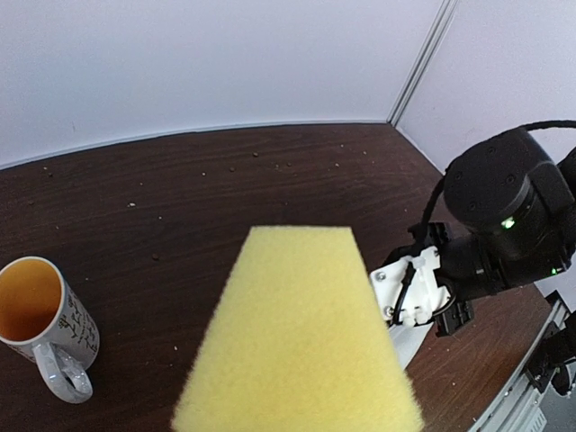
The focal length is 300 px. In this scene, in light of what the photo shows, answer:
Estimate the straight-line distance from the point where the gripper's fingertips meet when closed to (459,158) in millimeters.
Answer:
159

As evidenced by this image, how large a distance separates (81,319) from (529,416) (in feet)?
2.157

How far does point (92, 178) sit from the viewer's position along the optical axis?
17.11 inches

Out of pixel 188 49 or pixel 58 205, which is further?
pixel 188 49

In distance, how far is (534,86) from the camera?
51.9 centimetres

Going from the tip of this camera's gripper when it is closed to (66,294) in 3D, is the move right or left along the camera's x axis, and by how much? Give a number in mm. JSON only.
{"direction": "left", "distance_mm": 201}

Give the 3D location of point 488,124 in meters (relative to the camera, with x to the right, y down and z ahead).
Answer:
(0.505, -0.263, 0.657)

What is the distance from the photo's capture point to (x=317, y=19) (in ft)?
1.777

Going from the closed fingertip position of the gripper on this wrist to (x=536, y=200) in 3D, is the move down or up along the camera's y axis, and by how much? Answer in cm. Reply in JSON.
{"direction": "up", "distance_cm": 6.7}

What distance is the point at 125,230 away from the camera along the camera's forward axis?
0.392 meters

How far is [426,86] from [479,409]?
83.6cm

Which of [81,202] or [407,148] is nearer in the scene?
[81,202]

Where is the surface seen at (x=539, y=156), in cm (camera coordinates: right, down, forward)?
(13.0, -3.7, 12.3)

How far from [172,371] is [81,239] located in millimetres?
231

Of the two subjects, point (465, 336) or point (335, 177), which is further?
point (335, 177)

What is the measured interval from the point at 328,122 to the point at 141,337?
0.674m

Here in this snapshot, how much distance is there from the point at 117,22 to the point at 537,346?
0.975 meters

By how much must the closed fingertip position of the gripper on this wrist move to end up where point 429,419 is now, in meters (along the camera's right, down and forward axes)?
(0.178, 0.208, 0.228)

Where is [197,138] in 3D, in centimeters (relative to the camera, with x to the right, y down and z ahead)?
(-19.9, -17.5, 57.4)

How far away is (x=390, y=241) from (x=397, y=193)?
15.2cm

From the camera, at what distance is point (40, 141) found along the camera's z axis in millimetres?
426

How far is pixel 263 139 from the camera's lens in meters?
0.627

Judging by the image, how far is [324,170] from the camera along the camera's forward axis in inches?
23.93

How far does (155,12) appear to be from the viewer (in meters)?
0.388

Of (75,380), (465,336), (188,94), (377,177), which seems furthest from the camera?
(377,177)

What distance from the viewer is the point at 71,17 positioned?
315 millimetres

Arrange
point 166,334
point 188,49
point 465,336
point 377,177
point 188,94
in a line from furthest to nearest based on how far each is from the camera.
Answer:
1. point 377,177
2. point 188,94
3. point 188,49
4. point 465,336
5. point 166,334
